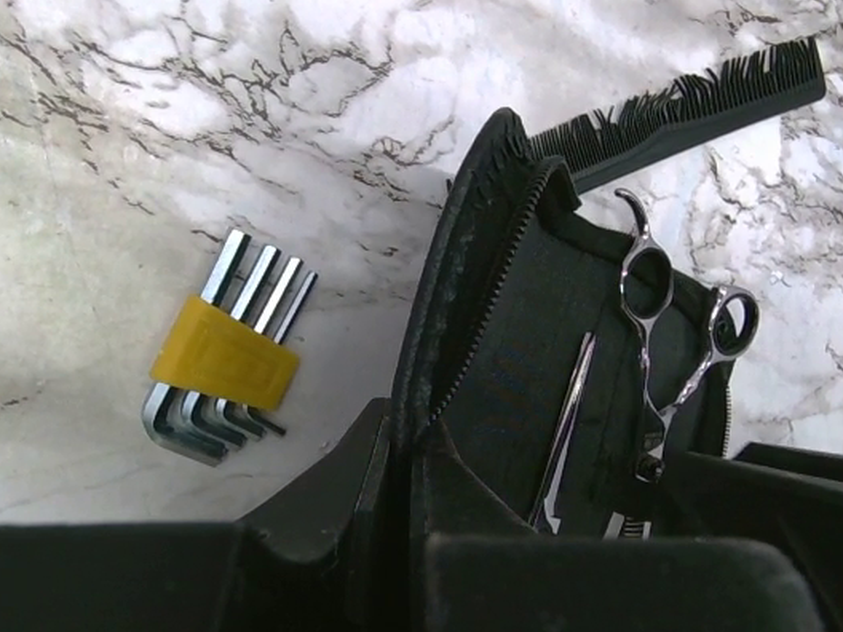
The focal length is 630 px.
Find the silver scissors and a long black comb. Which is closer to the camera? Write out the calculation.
Silver scissors: pixel (727, 339), depth ~ 23.6 cm
Long black comb: pixel (602, 146), depth ~ 20.7 cm
Comparison: 20.7 < 23.6
Closer: long black comb
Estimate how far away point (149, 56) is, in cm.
14.9
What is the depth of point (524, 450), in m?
0.21
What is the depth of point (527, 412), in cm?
20.3
